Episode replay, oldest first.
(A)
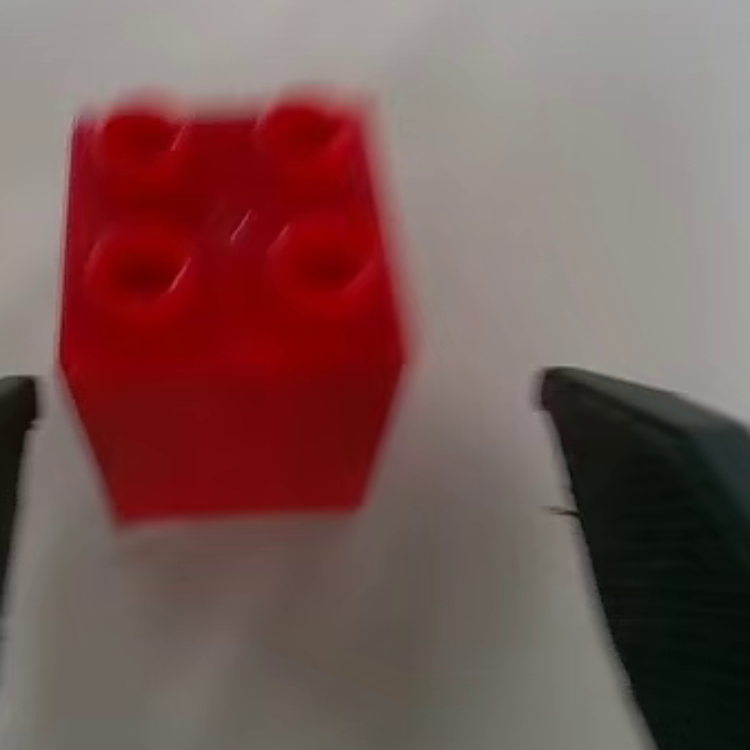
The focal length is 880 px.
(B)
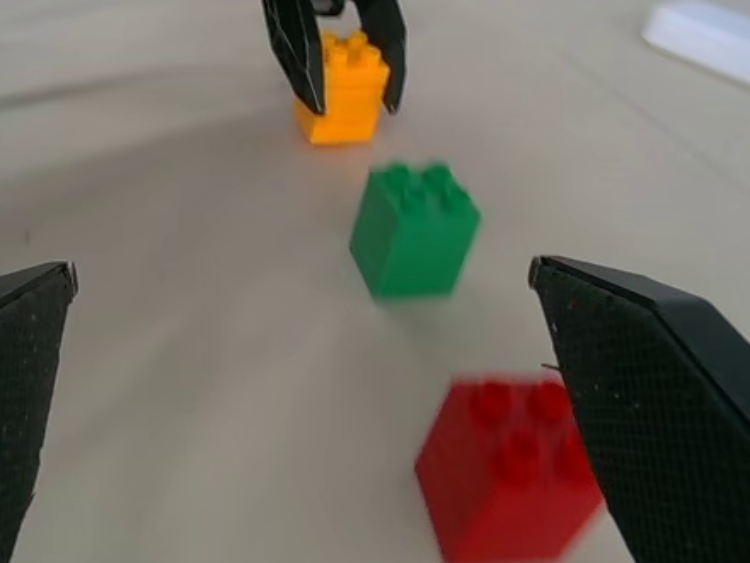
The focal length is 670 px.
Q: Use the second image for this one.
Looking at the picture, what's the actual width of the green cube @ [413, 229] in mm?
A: Approx. 47 millimeters.
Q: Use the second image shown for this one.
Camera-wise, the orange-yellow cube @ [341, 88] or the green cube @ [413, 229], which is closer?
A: The green cube.
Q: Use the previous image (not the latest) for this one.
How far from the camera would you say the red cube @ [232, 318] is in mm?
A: Approx. 93 millimeters.
